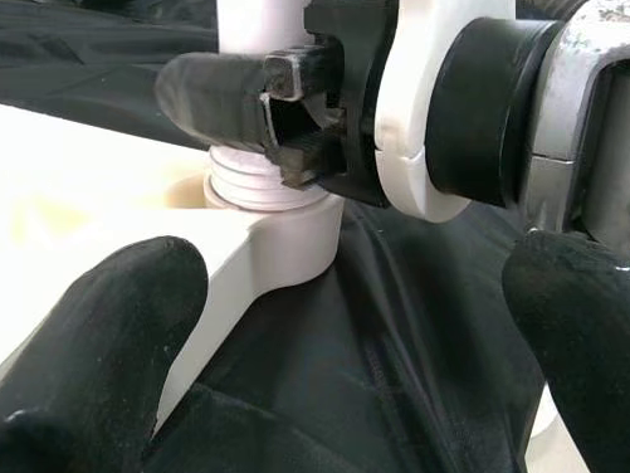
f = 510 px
**Question:** Which one is more distant from the lens: the corner socket @ (273, 213) or the spot at pixel (581, 203)?
**Answer:** The corner socket @ (273, 213).

**Question:** Need to know if the spot at pixel (621, 448) is further from the camera than the spot at pixel (372, 64). Return a boolean.
**Answer:** False

**Question:** Quick one: depth of the spot at pixel (199, 82)?
**Answer:** 13.7cm.

**Question:** Find the real distance, not the image one, between the spot at pixel (127, 429) and the spot at pixel (347, 457).
**Answer:** 8.7cm.

**Question:** Could you work out the distance between the corner socket @ (273, 213) and the spot at pixel (364, 39)?
**Answer:** 6.5cm.

**Question:** what depth is the spot at pixel (127, 429) at
**Answer:** 6.8cm.

